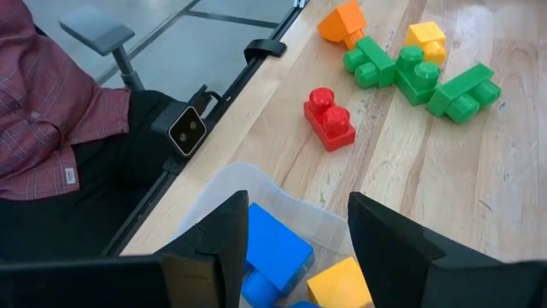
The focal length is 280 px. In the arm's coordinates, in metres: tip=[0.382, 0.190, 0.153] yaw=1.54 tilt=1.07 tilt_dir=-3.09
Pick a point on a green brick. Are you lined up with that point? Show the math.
Green brick: pixel (470, 92)
Where the gripper would land if lowered straight down: (314, 281)
Offset right in the image: about 0.177 m
Offset up in the image: about 0.176 m
Image right, in the arm's axes = (cos(yaw), sin(yaw)) = (cos(1.54), sin(1.54)) = (0.031, 1.000)
Image up, in the arm's axes = (-sin(yaw), cos(yaw)) = (-1.000, 0.031)
Move = offset right * image right + offset up * image up = 0.177 * (0.031, 1.000) + 0.176 * (-1.000, 0.031) = (-0.171, 0.182) m
Target = tip + move = (0.382, 0.190) + (-0.171, 0.182) = (0.211, 0.372) m
Distance to move = sqrt((-0.171)^2 + 0.182^2) = 0.250 m
Lined up (within 0.02 m)? 0.250 >= 0.02, so no
